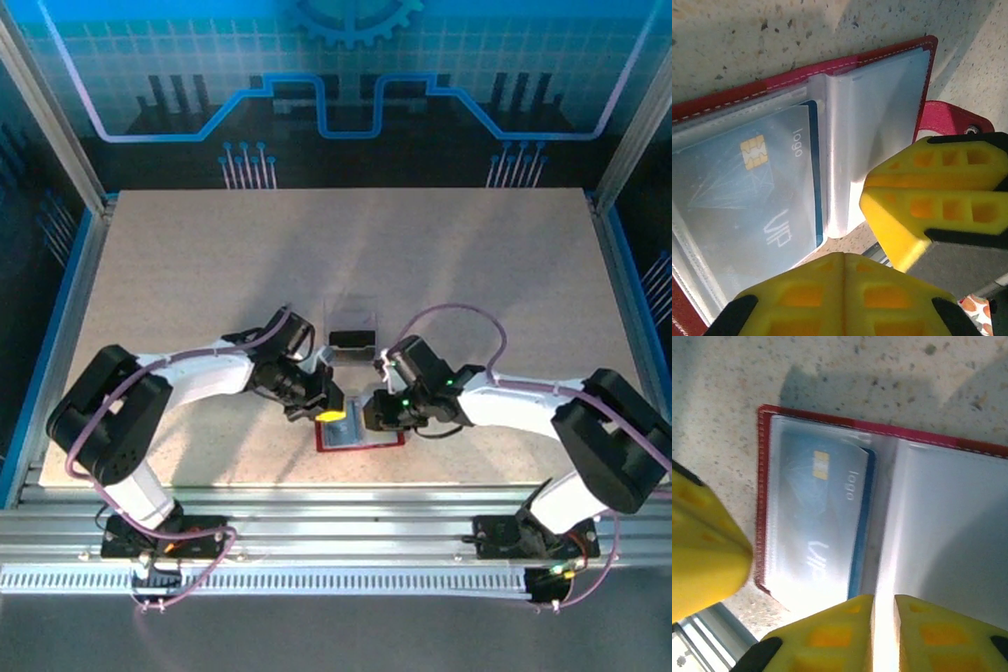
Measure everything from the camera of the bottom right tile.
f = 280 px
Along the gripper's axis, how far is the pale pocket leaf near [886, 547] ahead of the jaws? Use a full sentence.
Along where the gripper points, the separation between its tips and the pale pocket leaf near [886, 547] is 0.017 metres.
